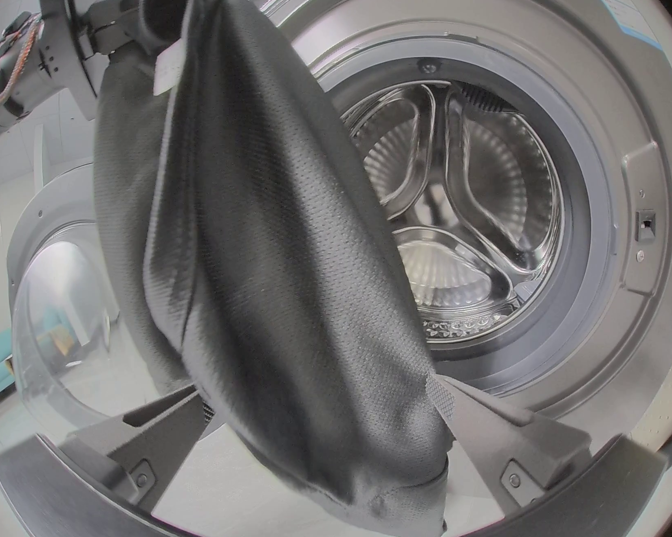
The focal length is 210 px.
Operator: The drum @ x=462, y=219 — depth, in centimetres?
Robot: I'd estimate 37 centimetres.
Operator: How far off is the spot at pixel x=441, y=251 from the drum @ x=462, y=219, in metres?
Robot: About 0.08 metres, straight-line.
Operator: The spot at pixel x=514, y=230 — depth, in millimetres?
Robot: Its depth is about 331 millimetres.
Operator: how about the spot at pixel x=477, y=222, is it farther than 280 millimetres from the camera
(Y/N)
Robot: Y
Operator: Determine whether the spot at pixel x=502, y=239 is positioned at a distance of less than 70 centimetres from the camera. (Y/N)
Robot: Y
